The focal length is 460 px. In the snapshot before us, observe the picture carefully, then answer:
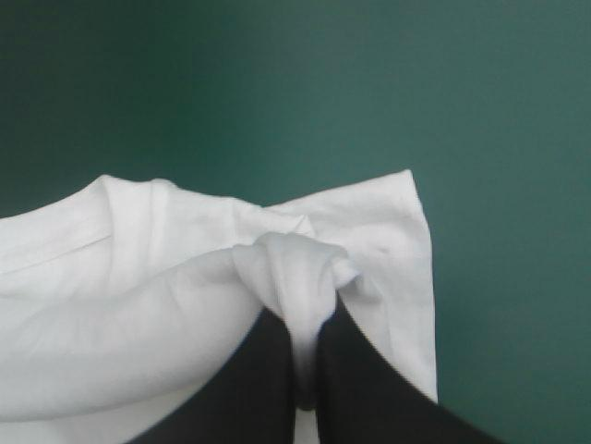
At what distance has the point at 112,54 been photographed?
0.232m

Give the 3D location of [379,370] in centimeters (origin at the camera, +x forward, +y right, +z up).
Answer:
(7.9, 1.5, -2.9)

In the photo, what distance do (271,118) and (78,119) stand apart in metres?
0.098

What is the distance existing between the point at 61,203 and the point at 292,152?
0.109 metres

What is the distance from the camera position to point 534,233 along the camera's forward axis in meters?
0.194

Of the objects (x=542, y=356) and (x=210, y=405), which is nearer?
(x=210, y=405)

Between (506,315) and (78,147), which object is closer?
(506,315)

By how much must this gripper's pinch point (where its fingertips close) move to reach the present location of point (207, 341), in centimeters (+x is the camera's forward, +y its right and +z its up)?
(5.2, -3.5, -2.2)

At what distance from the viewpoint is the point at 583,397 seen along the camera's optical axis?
0.184 meters

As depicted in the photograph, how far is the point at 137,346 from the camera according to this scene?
7.10 inches

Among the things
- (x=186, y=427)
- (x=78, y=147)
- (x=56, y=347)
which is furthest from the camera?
(x=78, y=147)

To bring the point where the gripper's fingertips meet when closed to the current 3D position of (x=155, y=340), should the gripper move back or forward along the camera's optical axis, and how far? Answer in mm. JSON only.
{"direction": "forward", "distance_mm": 57}

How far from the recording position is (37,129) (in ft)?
0.764

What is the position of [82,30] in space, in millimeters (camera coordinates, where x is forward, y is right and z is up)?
(236, -108, 87)

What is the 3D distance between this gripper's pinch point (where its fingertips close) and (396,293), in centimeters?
8.3

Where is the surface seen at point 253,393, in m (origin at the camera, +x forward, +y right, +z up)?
(0.072, -0.006, -0.030)

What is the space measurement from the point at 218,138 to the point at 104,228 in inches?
2.60

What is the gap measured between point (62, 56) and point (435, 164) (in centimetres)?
19.3

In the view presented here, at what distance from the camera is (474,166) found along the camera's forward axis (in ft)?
0.660

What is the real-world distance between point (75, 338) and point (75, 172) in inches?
3.26

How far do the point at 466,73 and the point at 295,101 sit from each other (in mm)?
78

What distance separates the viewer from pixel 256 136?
21.6cm

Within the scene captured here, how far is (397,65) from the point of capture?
21.1 centimetres

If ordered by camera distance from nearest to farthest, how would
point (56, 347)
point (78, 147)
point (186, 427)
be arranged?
point (186, 427) → point (56, 347) → point (78, 147)

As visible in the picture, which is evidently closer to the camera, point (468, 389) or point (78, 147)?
point (468, 389)

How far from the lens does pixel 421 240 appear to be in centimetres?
19.4

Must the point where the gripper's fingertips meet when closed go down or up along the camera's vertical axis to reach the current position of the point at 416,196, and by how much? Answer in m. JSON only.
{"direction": "up", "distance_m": 0.034}
